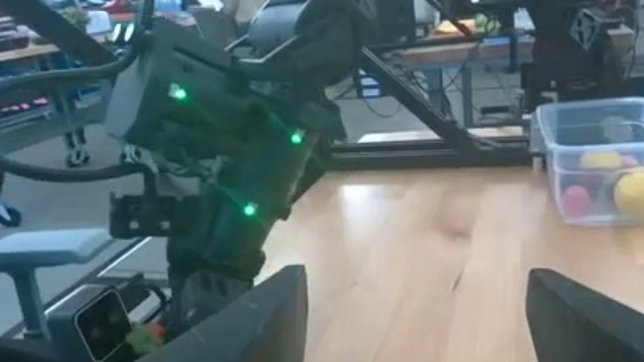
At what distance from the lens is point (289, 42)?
13.56 inches

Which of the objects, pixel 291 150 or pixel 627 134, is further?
pixel 627 134

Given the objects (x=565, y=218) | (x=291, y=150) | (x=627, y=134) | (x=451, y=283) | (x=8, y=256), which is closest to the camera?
(x=291, y=150)

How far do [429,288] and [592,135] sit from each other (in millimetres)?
312

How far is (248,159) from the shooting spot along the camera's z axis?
0.347 metres

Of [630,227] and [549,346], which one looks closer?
[549,346]

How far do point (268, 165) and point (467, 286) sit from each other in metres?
0.192

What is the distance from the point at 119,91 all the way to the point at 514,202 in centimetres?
40.9

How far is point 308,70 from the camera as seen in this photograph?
13.55 inches

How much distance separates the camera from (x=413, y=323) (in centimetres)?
38.2

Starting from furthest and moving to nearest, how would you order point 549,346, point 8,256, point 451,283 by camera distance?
point 8,256
point 451,283
point 549,346

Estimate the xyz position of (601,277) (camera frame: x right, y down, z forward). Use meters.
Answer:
(0.223, 0.076, 0.388)

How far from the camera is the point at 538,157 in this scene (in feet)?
2.033

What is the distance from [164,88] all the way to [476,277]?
0.931 feet

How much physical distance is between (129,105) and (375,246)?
282 millimetres

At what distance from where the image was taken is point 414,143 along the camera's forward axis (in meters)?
0.752

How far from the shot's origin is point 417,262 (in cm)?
46.5

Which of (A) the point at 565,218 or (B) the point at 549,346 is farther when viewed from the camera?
(A) the point at 565,218

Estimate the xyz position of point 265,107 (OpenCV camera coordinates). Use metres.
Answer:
(-0.035, -0.047, 0.341)

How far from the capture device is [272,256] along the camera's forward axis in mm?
535

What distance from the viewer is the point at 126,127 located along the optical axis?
12.04 inches

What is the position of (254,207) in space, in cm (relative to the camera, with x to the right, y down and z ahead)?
(-4.4, 1.8, 35.2)

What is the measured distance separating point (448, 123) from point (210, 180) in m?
0.408
